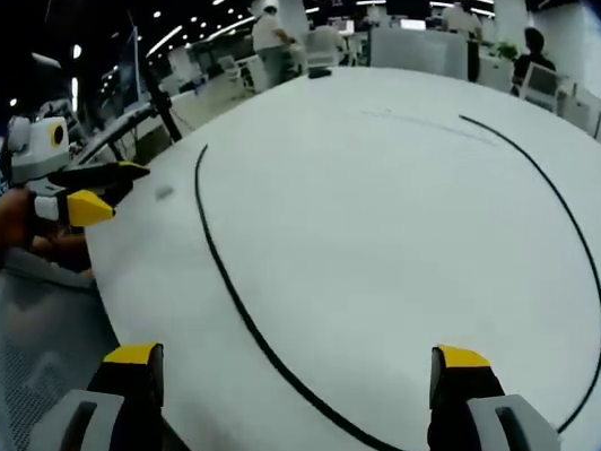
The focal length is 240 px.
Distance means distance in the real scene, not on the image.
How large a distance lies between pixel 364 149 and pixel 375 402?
0.328m

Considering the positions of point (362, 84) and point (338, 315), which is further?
point (362, 84)

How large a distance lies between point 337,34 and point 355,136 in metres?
2.969

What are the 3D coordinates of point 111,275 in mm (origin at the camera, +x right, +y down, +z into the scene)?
(-281, 73, 270)

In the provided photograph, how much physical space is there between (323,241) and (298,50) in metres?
3.335

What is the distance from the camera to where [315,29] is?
226.9 cm

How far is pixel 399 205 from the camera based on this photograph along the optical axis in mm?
252

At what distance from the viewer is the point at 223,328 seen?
19.0 centimetres

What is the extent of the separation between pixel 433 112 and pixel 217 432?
0.610 metres

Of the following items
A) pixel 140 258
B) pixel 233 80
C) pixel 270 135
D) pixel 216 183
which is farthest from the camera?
pixel 233 80

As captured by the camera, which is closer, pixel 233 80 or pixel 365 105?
pixel 365 105

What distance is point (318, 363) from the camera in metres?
0.156

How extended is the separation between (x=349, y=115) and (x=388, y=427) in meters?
0.506

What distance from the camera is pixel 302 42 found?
8.167 feet

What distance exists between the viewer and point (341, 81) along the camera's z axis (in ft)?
2.318

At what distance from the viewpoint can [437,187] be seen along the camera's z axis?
0.260 m

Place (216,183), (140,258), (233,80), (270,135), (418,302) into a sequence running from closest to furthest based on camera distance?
(418,302), (140,258), (216,183), (270,135), (233,80)

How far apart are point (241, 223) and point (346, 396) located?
22.0 centimetres

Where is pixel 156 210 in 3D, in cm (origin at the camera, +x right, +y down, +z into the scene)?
(-24.8, -2.7, 36.1)

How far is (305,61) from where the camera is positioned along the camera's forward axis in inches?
105.55

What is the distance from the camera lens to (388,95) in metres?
0.528

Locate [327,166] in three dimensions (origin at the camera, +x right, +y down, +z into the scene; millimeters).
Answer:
(38, -84, 334)

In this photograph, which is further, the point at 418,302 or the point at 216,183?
the point at 216,183
